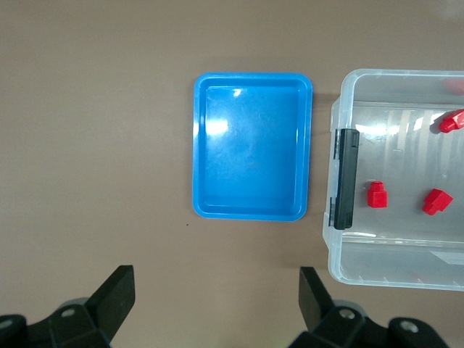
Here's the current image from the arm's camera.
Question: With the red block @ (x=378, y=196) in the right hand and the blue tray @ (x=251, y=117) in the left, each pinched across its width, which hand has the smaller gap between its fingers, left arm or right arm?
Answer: right arm

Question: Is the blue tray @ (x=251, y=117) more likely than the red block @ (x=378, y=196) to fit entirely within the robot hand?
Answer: no

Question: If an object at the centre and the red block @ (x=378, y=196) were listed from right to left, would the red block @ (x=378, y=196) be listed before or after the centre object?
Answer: before

